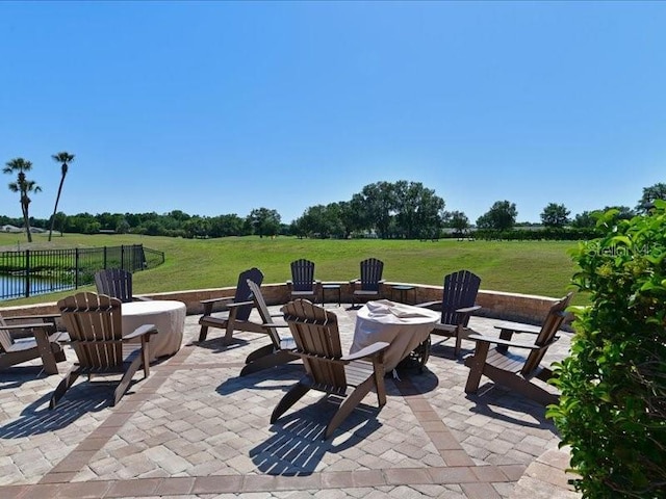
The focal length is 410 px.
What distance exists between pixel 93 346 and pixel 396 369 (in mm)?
3451

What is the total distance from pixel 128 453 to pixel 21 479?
654mm

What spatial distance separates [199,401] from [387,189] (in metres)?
72.4

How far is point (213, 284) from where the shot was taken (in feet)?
42.4

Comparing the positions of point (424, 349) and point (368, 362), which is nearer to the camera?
point (368, 362)

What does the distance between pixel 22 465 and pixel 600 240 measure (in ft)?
12.8

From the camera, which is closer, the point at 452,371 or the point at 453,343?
the point at 452,371

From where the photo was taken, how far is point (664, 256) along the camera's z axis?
127cm

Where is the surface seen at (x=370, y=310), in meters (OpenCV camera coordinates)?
(0.45, 0.72, 4.84)

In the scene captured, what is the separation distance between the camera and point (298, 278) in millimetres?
9867

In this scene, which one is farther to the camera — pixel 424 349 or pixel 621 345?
pixel 424 349

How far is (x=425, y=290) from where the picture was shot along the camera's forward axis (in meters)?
10.1

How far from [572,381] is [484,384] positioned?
11.4ft

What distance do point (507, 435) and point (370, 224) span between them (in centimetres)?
7225

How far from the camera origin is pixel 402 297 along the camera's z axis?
33.6 feet

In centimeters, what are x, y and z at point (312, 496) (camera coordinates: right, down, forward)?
(-13, 157, 259)

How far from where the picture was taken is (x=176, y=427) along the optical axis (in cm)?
360

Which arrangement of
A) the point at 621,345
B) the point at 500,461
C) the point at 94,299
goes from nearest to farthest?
1. the point at 621,345
2. the point at 500,461
3. the point at 94,299

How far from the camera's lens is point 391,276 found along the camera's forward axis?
15492 mm

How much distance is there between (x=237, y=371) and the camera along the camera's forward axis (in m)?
5.25

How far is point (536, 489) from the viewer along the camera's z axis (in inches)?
82.0

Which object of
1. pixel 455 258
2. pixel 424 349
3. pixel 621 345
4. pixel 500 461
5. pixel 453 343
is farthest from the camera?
pixel 455 258

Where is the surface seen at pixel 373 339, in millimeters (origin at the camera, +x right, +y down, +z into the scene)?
(447, 1003, 4555)
